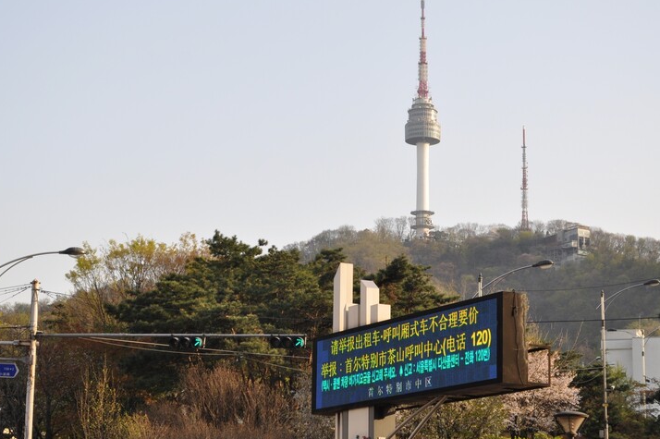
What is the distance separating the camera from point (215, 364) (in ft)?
172

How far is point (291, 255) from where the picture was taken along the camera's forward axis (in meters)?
63.7

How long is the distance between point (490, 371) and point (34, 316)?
14763 millimetres

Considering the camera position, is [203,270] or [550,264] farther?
[203,270]

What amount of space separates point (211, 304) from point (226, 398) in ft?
26.1

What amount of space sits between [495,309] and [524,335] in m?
0.79

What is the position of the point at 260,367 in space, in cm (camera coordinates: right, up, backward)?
(-365, -773, -5317)

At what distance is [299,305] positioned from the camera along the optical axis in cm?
5531

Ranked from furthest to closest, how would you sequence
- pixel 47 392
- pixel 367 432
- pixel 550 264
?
pixel 47 392 > pixel 550 264 > pixel 367 432

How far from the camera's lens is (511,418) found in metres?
52.2

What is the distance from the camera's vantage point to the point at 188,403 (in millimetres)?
50681

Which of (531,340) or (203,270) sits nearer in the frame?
(531,340)

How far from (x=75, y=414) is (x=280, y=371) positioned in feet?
38.9

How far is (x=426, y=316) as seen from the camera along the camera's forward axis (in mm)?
23131

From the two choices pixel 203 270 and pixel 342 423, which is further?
pixel 203 270

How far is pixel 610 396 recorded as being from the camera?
62.8m

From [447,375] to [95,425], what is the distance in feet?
95.6

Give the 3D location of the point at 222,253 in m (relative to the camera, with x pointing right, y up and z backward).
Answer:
(-6.98, -2.22, -65.77)

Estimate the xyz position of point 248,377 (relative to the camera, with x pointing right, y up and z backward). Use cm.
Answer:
(-410, -793, -5101)

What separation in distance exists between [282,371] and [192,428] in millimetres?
12192

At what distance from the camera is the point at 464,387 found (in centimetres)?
2141

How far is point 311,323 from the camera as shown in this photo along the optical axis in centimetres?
5618

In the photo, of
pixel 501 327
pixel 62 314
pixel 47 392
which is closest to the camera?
pixel 501 327
